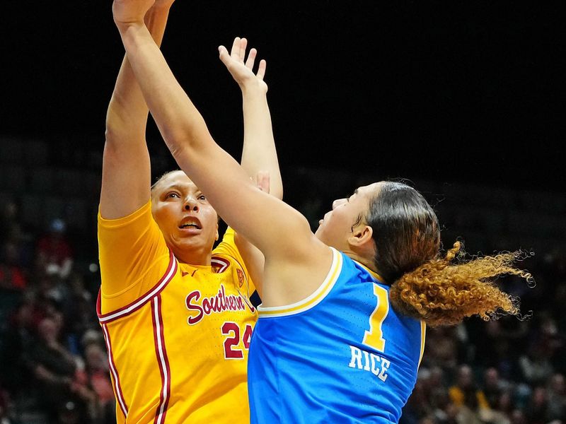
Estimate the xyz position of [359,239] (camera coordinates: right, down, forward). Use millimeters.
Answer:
(221, 79, 2229)

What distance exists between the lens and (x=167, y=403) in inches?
95.2

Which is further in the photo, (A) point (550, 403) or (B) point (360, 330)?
(A) point (550, 403)

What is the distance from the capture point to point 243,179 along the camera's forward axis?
203 cm

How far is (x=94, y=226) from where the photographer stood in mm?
8969

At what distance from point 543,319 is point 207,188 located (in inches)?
360

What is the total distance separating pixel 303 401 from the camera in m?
1.96

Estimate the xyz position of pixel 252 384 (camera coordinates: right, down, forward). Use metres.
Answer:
(-0.08, 0.46, 2.06)

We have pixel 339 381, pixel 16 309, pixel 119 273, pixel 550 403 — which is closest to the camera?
pixel 339 381

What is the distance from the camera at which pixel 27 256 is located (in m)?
8.02

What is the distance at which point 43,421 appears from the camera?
6.72m

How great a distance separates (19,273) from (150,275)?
220 inches

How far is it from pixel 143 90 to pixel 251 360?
2.56ft

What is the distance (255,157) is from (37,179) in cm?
711

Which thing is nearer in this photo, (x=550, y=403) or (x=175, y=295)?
(x=175, y=295)

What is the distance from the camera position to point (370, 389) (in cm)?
202

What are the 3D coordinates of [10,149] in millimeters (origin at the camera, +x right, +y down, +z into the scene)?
(-3432, -788, 9656)

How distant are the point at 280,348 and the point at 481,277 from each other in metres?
0.62

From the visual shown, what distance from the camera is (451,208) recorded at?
37.6 feet

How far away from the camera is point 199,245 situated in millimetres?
2779

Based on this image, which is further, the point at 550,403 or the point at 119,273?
the point at 550,403

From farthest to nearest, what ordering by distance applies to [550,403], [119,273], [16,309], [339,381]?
[550,403] → [16,309] → [119,273] → [339,381]

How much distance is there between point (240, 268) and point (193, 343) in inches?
18.8
